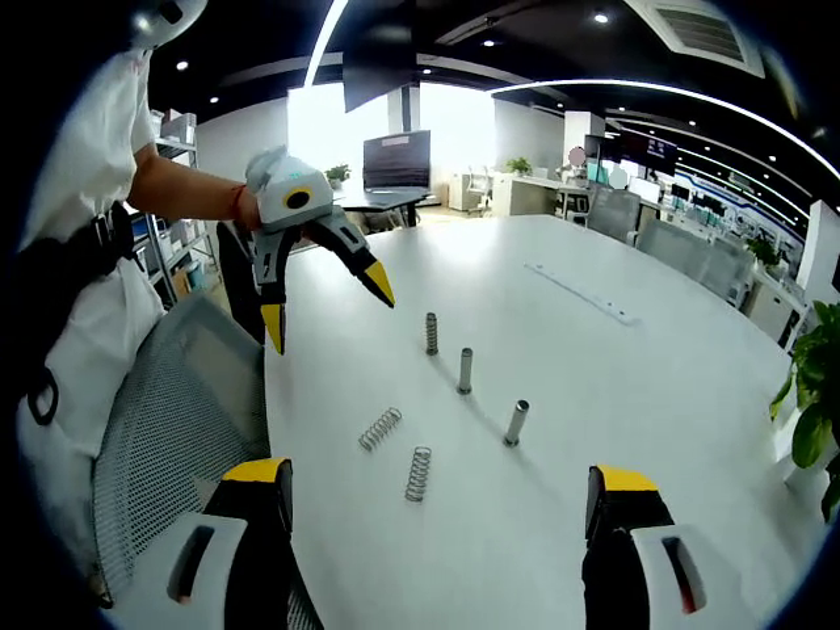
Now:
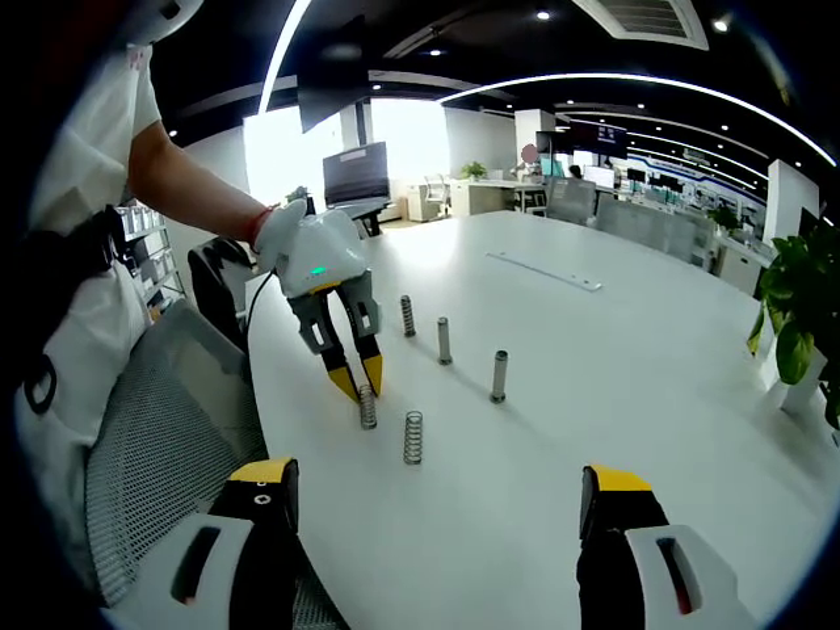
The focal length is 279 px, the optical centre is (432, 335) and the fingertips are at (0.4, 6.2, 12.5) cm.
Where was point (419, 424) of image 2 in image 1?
[426, 461]
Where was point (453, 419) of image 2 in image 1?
[462, 457]
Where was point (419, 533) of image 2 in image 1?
[409, 568]
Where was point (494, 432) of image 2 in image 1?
[503, 477]
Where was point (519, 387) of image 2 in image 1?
[535, 433]
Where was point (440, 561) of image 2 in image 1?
[424, 596]
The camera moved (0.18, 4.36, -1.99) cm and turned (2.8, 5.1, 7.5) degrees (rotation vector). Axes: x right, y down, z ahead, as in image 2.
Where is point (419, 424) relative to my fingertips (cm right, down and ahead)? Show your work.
Match in image 1: (426, 461)
Lens distortion: too large to triangulate
Estimated depth ≈ 25.7 cm
Right of the camera ≈ -1.2 cm
Down from the camera ≈ 8.5 cm
Offset = (right, down, depth) - fingertips = (-1.2, 8.5, 25.7) - (0.4, 6.2, 12.5) = (-1.6, 2.3, 13.2) cm
Between the fingers? no
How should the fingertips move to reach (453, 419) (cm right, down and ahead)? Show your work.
Match in image 1: (462, 457)
Lens distortion: too large to triangulate
Estimated depth ≈ 26.4 cm
Right of the camera ≈ 2.1 cm
Down from the camera ≈ 8.2 cm
Offset = (right, down, depth) - fingertips = (2.1, 8.2, 26.4) - (0.4, 6.2, 12.5) = (1.7, 2.0, 13.9) cm
Between the fingers? no
